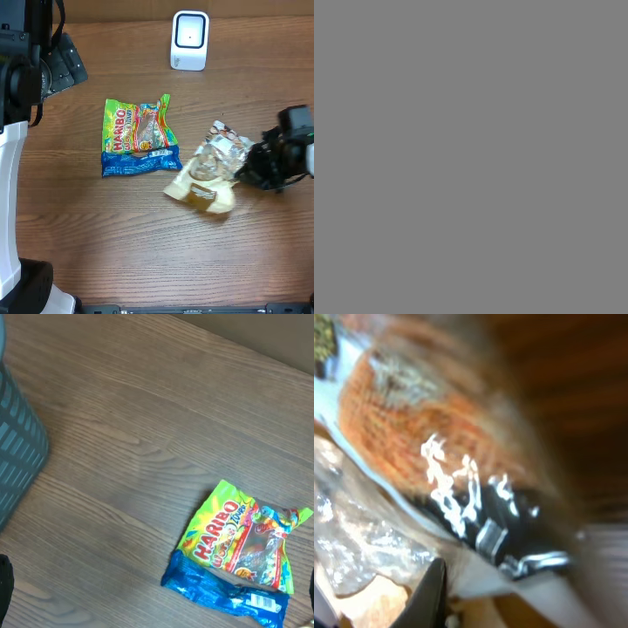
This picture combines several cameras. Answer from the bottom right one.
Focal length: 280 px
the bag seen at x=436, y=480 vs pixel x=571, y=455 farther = the bag seen at x=436, y=480
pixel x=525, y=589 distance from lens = 110 millimetres
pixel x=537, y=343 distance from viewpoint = 64 millimetres
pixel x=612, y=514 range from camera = 77 millimetres
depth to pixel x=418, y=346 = 80 millimetres
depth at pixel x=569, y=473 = 78 millimetres
